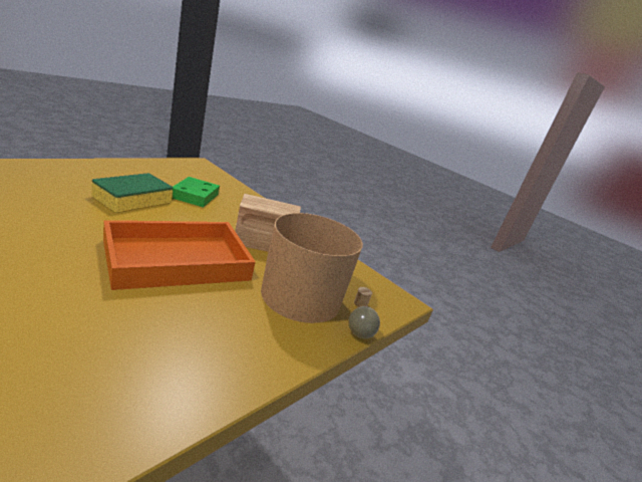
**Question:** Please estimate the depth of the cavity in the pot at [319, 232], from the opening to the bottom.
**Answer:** 10.5 centimetres

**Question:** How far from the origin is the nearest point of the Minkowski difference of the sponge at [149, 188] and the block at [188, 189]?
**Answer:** 1.1 centimetres

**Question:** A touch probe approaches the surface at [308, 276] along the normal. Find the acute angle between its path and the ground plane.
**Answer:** 1 degree

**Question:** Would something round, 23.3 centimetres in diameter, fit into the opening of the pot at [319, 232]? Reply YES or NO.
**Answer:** NO

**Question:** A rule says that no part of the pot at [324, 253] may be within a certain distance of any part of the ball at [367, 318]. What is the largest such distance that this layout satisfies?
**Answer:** 2.3 centimetres

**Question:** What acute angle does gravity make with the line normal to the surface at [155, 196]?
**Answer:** 89 degrees

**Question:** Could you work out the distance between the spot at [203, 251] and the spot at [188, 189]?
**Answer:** 21.5 centimetres

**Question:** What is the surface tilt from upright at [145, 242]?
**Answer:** 88 degrees

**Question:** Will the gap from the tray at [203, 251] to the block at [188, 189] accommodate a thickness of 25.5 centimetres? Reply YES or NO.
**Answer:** NO

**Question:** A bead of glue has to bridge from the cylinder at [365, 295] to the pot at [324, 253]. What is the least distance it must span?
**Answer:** 2.4 centimetres

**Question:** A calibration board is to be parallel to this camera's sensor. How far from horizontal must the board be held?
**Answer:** 65 degrees

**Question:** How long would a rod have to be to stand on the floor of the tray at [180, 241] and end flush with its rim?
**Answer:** 2.6 centimetres

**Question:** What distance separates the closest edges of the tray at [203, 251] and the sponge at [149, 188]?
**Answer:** 9.2 centimetres

